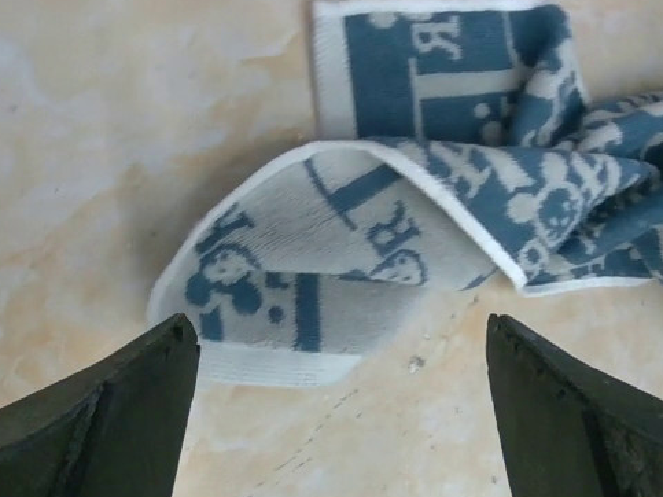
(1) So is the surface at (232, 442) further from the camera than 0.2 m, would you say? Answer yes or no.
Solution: yes
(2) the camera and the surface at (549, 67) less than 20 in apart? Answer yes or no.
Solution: yes
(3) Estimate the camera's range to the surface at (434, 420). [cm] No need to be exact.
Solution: It's about 29 cm away.
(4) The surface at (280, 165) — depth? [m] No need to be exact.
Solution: About 0.22 m.
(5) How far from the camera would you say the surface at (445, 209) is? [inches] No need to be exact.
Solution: Its depth is about 9 in.
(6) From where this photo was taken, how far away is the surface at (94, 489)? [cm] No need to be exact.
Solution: Maybe 9 cm.
